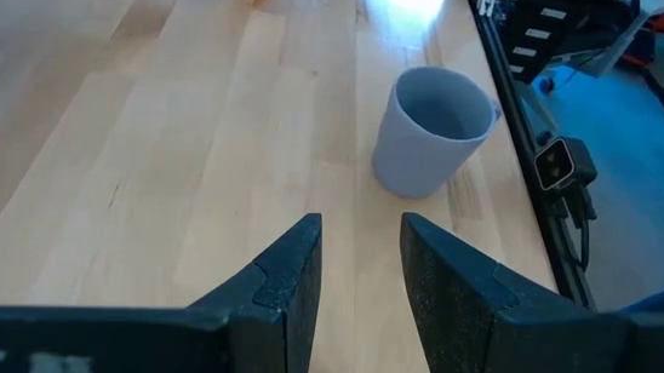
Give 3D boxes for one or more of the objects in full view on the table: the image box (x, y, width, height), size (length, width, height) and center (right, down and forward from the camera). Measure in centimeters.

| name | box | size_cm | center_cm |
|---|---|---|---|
| light gray mug | [372, 67, 130, 132] | [9.0, 8.7, 9.7] | [8.7, -4.5, 37.0] |

